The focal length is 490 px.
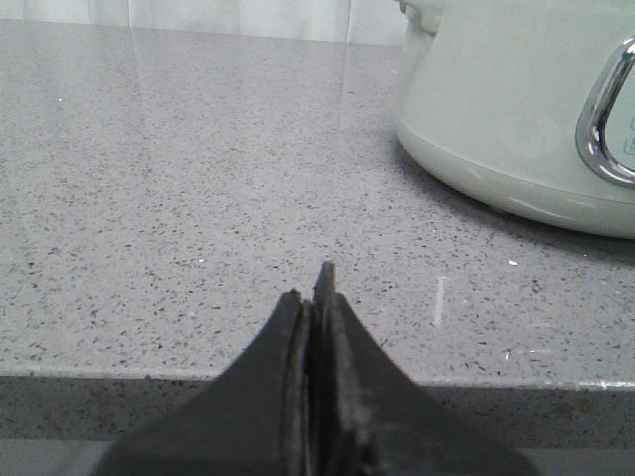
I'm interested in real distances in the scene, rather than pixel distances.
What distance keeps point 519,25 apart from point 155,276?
0.683 feet

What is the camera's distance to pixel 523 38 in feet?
0.77

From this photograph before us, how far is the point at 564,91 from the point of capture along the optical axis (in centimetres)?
23.1

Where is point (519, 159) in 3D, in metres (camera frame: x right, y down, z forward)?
(0.104, -0.029, 0.253)

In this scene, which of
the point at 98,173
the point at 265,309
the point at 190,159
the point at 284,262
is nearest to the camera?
the point at 265,309

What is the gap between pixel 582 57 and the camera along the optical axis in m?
0.22

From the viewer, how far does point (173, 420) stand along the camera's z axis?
0.06 m

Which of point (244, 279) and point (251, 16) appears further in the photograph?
point (251, 16)

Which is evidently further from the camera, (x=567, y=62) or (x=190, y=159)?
(x=190, y=159)

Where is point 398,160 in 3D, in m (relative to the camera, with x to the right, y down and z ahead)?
(0.059, -0.042, 0.362)

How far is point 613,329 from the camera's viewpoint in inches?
8.41

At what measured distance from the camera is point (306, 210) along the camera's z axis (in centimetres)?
28.7

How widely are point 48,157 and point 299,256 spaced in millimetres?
196

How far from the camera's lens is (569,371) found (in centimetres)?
19.1

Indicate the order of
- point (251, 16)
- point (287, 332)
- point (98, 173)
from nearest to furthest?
1. point (287, 332)
2. point (98, 173)
3. point (251, 16)

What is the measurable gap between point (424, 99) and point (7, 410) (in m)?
0.25

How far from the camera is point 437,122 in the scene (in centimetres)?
28.4

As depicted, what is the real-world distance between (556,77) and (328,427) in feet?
0.69

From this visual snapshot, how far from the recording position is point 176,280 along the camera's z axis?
22.3cm

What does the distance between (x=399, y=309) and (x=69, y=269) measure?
151mm

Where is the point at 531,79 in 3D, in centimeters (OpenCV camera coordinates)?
(10.3, -6.6, 23.8)

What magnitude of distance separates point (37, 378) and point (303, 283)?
0.11 m

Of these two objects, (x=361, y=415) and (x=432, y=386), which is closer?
(x=361, y=415)
